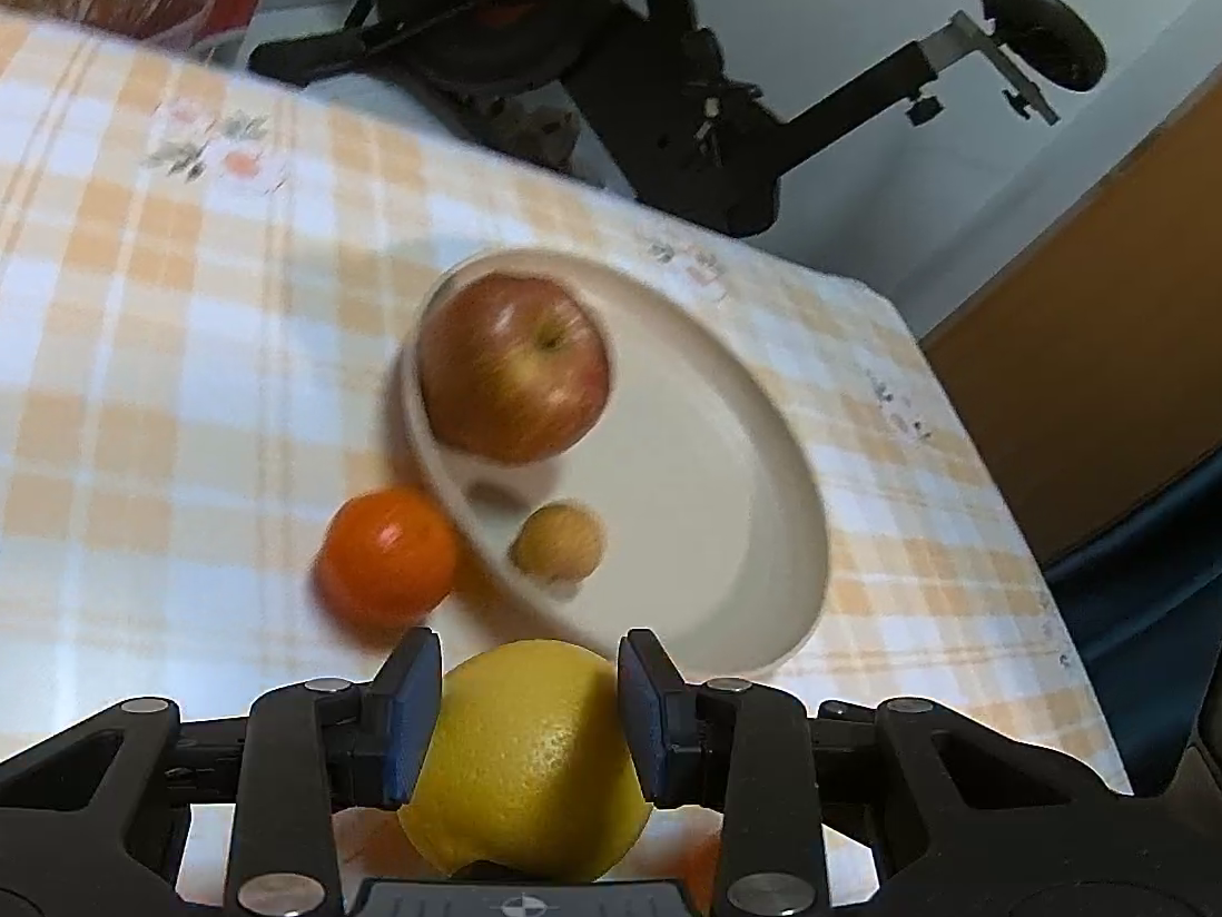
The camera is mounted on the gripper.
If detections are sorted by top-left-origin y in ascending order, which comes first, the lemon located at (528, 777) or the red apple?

the red apple

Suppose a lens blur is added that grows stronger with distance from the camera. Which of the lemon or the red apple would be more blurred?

the red apple

